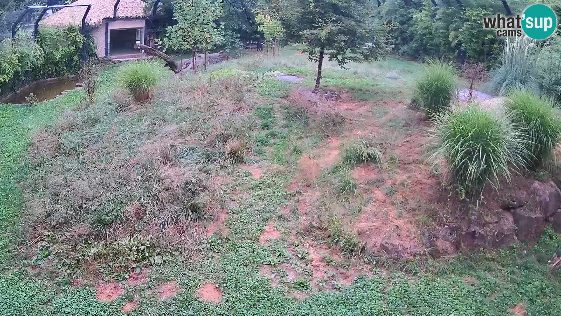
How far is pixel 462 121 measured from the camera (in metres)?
4.99

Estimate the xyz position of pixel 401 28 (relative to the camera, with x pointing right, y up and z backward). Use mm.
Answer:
(4439, 4762, -16750)

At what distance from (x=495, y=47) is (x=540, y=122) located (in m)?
7.50

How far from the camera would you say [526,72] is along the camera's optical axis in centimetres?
923

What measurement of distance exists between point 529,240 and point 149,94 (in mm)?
6779

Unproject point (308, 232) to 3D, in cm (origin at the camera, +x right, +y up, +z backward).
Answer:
(31, -83, -503)

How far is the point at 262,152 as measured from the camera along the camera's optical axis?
6.75 metres

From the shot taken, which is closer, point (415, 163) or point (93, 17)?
point (415, 163)

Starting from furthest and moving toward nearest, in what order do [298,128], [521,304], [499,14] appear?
[499,14] > [298,128] > [521,304]

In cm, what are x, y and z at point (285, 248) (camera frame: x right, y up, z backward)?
(6, -95, -479)

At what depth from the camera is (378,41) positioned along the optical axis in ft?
28.7

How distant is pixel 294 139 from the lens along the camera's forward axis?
707 centimetres

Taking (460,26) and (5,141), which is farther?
(460,26)

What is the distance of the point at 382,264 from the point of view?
4.59 metres

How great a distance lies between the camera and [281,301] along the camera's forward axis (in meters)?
4.09

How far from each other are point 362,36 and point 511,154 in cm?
424

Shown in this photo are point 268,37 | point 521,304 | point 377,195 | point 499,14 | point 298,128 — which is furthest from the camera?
point 268,37

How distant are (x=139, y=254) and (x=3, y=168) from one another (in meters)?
3.51

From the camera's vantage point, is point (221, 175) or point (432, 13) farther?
point (432, 13)

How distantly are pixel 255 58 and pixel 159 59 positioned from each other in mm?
3934

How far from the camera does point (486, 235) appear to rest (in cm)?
488

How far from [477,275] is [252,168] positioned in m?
3.10

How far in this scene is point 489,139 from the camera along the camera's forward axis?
4848 millimetres
